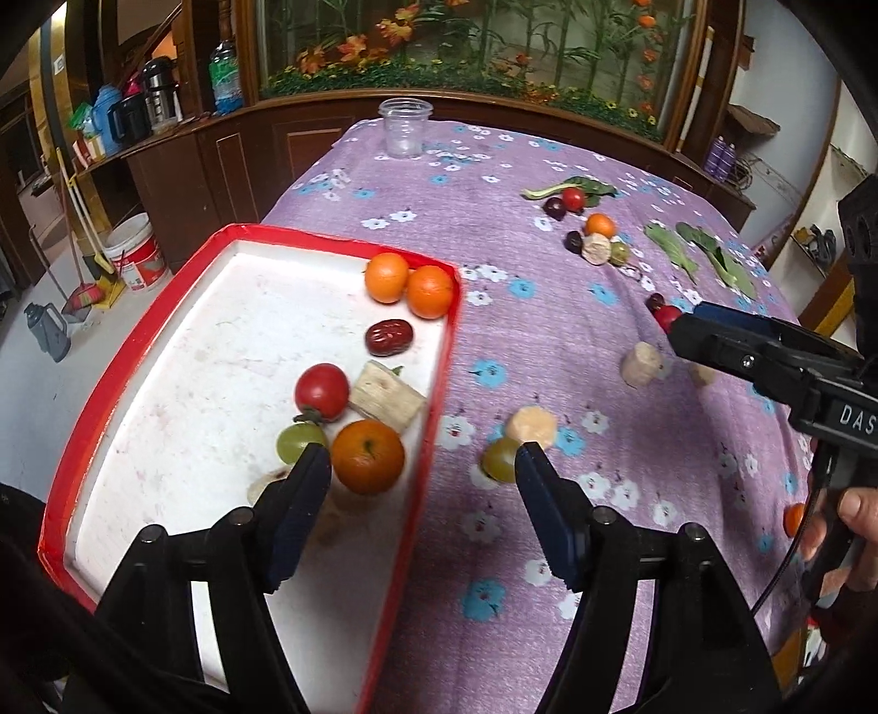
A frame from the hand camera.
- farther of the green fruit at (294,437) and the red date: The red date
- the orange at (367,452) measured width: 3.4 cm
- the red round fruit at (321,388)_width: 2.8 cm
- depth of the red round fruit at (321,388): 16.4 cm
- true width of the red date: 3.0 cm
